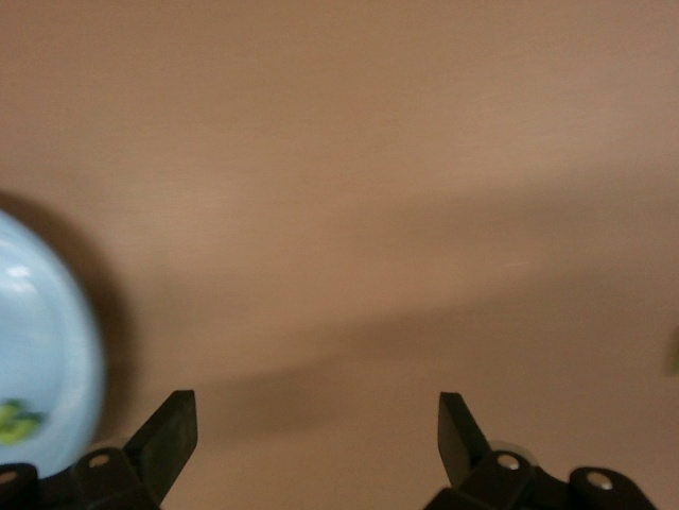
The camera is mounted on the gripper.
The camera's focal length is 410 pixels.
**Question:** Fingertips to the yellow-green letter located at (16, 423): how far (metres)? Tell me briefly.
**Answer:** 0.211 m, roughly.

